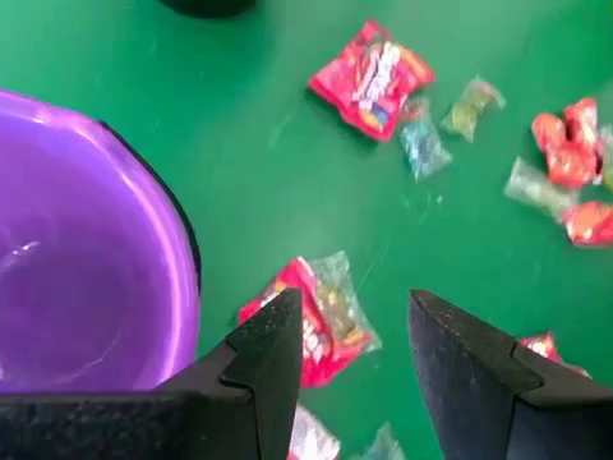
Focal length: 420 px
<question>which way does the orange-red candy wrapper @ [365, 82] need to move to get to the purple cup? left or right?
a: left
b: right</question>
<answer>a</answer>
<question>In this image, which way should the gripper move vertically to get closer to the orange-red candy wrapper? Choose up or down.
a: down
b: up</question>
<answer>b</answer>
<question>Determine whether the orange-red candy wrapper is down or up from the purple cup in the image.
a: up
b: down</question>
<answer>a</answer>
